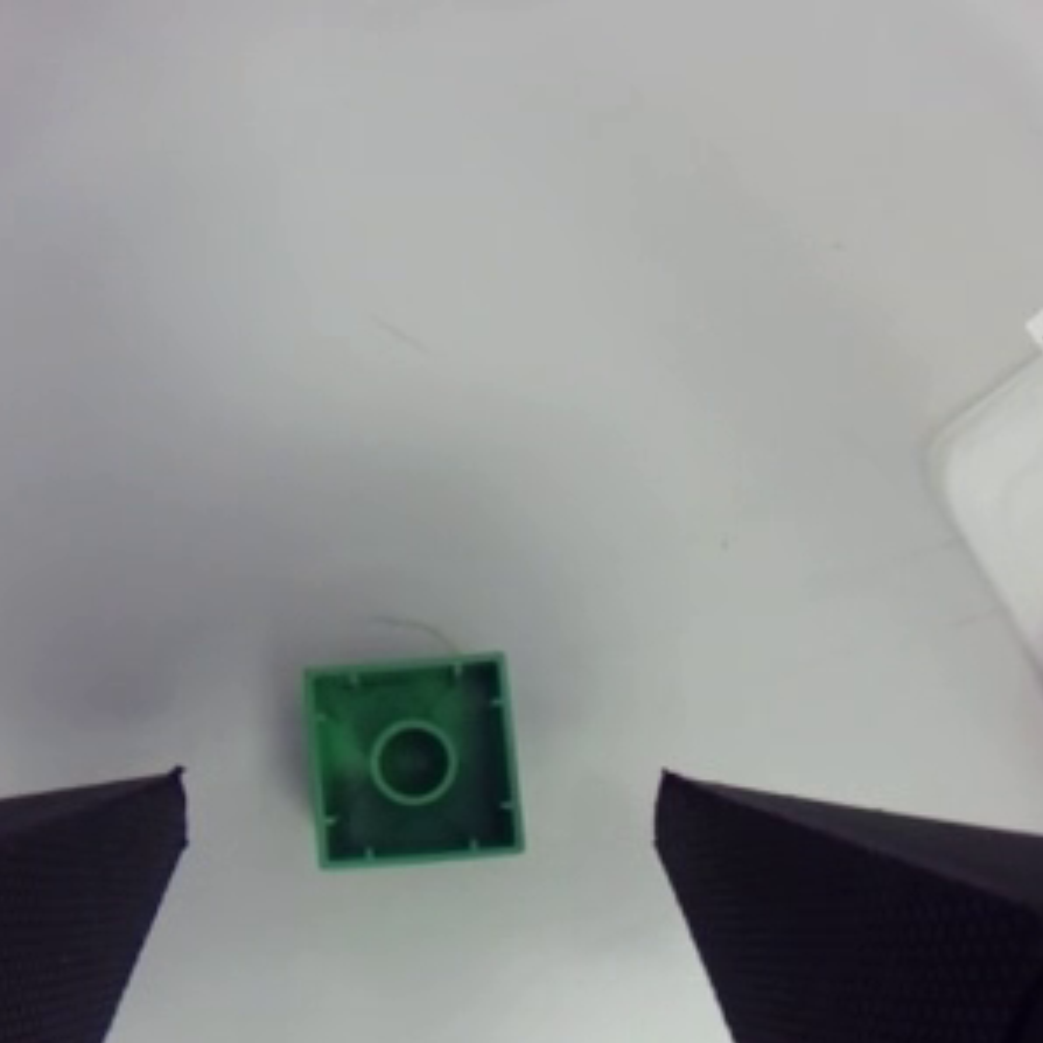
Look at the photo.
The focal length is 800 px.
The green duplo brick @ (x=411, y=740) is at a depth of 12.5 centimetres.
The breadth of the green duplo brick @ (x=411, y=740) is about 3.2 centimetres.
